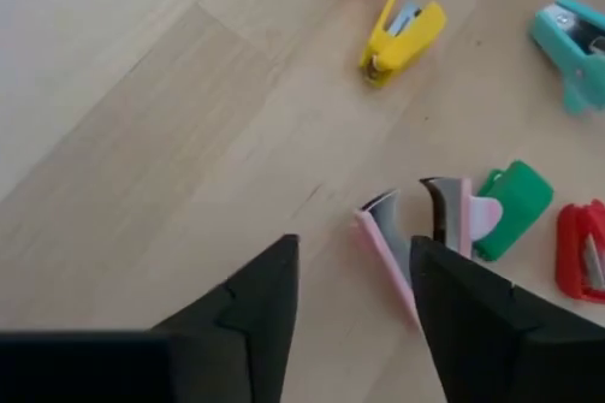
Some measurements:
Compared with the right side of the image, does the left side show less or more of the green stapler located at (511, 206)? Less.
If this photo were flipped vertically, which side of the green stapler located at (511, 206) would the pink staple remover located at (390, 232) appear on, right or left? Left.
